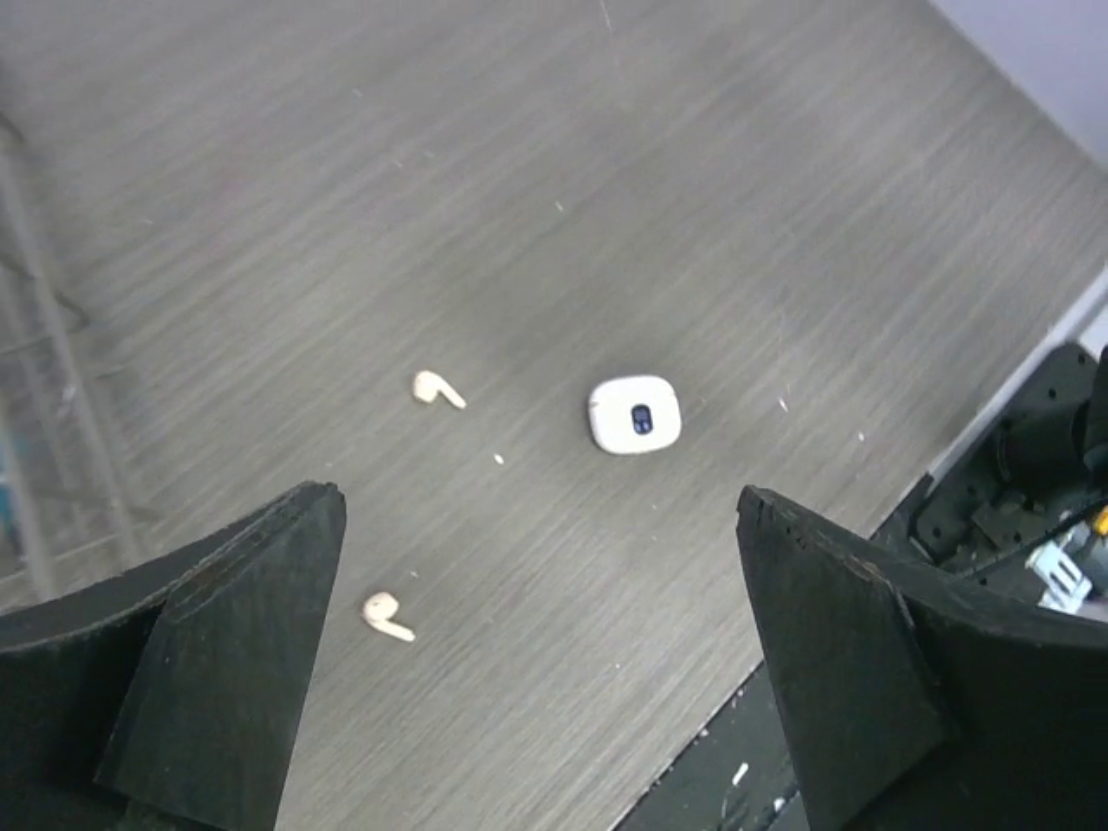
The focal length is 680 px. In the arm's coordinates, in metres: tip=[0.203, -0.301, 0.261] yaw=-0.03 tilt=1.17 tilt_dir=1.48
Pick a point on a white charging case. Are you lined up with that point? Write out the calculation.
White charging case: pixel (632, 411)
Where the gripper would land if lowered straight down: (481, 576)
Offset right in the picture ≈ 0.084 m
Offset up in the picture ≈ 0.093 m
Picture right, in the arm's axes = (cos(yaw), sin(yaw)) = (cos(-0.03), sin(-0.03)) = (1.000, -0.030)
Picture up, in the arm's axes = (-sin(yaw), cos(yaw)) = (0.030, 1.000)
Move = offset right × picture right + offset up × picture up = 0.084 × (1.000, -0.030) + 0.093 × (0.030, 1.000) = (0.087, 0.090) m
New position = tip + move = (0.203, -0.301) + (0.087, 0.090) = (0.290, -0.211) m
Distance to move = √(0.087² + 0.090²) = 0.125 m
Lined up (within 0.02 m)? 0.125 ≥ 0.02, so no
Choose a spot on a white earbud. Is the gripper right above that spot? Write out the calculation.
White earbud: pixel (428, 385)
Where the gripper would land if lowered straight down: (481, 576)
Offset right in the picture ≈ -0.033 m
Offset up in the picture ≈ 0.106 m
Picture right, in the arm's axes = (cos(yaw), sin(yaw)) = (cos(-0.03), sin(-0.03)) = (1.000, -0.030)
Picture up, in the arm's axes = (-sin(yaw), cos(yaw)) = (0.030, 1.000)
Move = offset right × picture right + offset up × picture up = -0.033 × (1.000, -0.030) + 0.106 × (0.030, 1.000) = (-0.030, 0.107) m
New position = tip + move = (0.203, -0.301) + (-0.030, 0.107) = (0.173, -0.194) m
Distance to move = √((-0.030)² + 0.107²) = 0.111 m
Lined up (within 0.02 m)? 0.111 ≥ 0.02, so no
